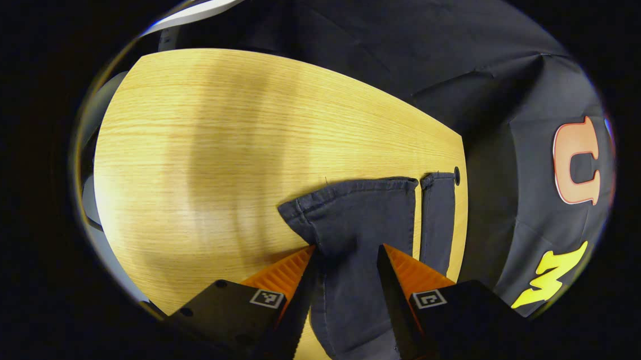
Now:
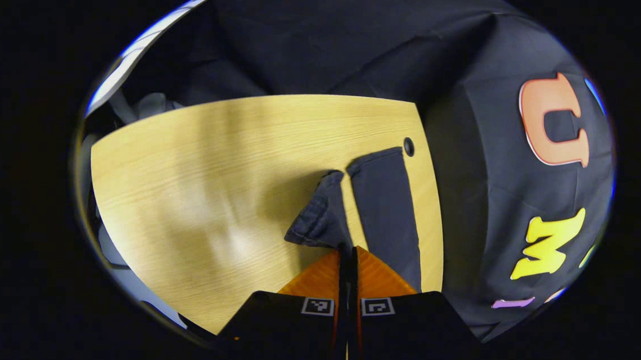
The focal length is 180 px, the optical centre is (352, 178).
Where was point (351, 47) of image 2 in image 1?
[414, 70]
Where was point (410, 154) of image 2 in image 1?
[457, 182]
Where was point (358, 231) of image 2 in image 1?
[418, 246]
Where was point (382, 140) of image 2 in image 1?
[443, 162]
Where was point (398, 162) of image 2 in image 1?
[451, 187]
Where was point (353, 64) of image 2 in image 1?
[411, 87]
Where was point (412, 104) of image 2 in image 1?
[460, 137]
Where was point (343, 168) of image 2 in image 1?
[418, 179]
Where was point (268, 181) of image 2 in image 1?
[361, 171]
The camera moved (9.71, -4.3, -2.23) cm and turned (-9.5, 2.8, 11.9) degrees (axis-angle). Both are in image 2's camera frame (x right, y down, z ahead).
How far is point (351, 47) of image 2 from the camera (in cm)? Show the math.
In image 1: (414, 70)
Lens distortion: too large to triangulate
Depth: about 45.7 cm
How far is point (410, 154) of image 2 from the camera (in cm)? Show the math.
In image 1: (457, 182)
Lens distortion: too large to triangulate
Depth: about 45.3 cm
